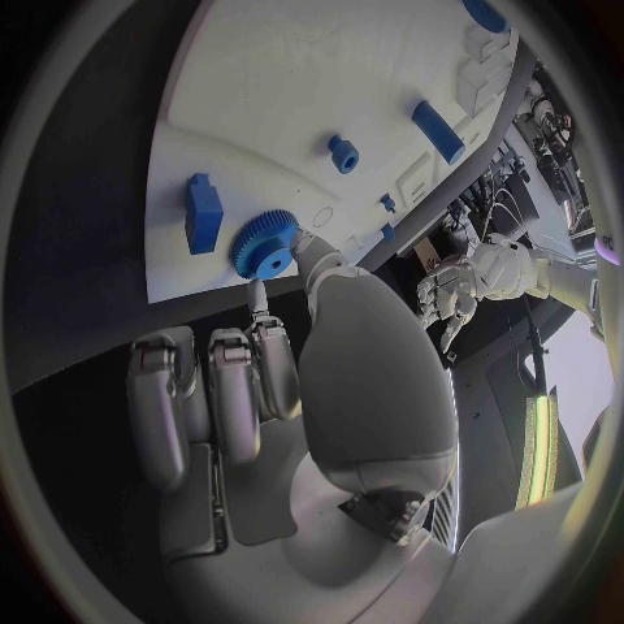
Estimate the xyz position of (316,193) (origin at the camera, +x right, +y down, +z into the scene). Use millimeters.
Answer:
(7, -76, 128)

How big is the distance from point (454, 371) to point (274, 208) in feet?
10.30

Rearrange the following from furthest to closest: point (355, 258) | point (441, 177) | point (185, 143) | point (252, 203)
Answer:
point (355, 258) > point (441, 177) > point (252, 203) > point (185, 143)

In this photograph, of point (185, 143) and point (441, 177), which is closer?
point (185, 143)

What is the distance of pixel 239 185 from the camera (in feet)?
0.28

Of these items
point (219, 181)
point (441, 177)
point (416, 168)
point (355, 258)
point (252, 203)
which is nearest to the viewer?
point (219, 181)

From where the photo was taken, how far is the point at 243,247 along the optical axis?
115 mm

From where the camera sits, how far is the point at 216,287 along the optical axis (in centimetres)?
16.3

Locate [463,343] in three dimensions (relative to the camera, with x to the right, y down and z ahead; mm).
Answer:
(2387, 386, 2040)

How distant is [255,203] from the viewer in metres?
0.10

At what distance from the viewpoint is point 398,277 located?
2295mm

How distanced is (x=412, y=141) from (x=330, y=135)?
0.10m

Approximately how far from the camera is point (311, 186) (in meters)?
0.12

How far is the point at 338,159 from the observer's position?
77 mm

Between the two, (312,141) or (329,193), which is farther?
(329,193)

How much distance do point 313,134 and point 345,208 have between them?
106mm

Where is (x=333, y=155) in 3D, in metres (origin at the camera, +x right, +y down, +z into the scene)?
(0.014, -0.067, 0.079)

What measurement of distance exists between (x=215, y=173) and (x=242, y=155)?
0.02 metres

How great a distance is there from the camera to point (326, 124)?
0.07m

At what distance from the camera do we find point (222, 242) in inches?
4.56

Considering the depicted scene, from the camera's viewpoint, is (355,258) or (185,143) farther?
(355,258)

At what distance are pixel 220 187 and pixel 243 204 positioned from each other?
21 millimetres
